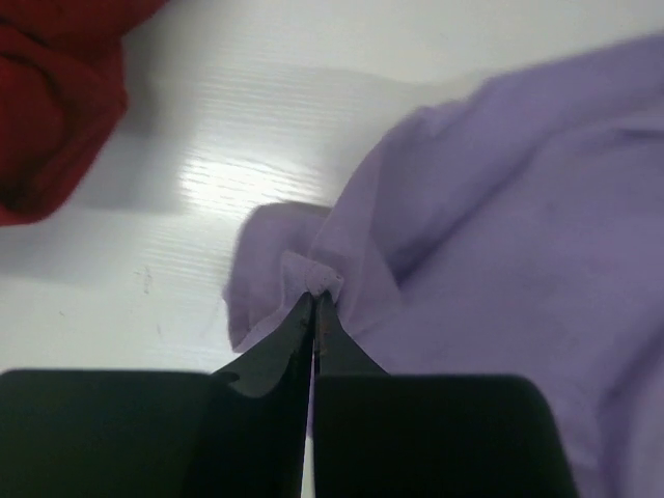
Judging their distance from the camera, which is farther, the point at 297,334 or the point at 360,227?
the point at 360,227

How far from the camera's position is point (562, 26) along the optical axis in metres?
0.26

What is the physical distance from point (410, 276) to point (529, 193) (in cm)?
9.7

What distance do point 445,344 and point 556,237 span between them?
0.11 m

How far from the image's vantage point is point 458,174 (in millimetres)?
269

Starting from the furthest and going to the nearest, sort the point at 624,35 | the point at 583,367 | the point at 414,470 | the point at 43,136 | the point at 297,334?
the point at 583,367, the point at 624,35, the point at 43,136, the point at 297,334, the point at 414,470

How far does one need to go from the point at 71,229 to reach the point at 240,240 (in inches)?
4.78

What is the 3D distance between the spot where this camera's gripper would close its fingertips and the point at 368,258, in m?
0.12

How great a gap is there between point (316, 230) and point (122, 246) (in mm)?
140

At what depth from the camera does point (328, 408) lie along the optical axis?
33 millimetres

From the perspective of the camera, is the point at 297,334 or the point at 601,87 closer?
the point at 297,334

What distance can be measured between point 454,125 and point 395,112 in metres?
0.04

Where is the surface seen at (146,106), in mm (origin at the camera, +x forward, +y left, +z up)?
(271, 124, 98)

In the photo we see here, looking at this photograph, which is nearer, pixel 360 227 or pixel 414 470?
pixel 414 470

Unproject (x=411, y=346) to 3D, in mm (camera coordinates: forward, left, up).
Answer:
(290, -56, -66)

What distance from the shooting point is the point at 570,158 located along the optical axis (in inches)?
10.54

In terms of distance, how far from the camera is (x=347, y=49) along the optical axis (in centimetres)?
26.3

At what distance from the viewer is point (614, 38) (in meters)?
0.26

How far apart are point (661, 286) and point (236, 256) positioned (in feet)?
0.98

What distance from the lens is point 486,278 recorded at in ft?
0.92

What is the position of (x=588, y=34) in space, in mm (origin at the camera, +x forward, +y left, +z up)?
(259, -165, 140)

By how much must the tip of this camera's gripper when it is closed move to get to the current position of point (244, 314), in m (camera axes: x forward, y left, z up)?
(0.142, 0.057, -0.028)

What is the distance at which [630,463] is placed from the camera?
0.950 ft

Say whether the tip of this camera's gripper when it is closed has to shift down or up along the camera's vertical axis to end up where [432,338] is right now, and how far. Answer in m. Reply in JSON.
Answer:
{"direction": "down", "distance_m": 0.044}

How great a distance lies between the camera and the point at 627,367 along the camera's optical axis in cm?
29.2

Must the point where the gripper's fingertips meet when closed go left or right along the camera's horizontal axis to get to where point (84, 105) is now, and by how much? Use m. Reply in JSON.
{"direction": "left", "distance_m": 0.120}

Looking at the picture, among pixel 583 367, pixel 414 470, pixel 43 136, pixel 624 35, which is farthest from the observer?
pixel 583 367
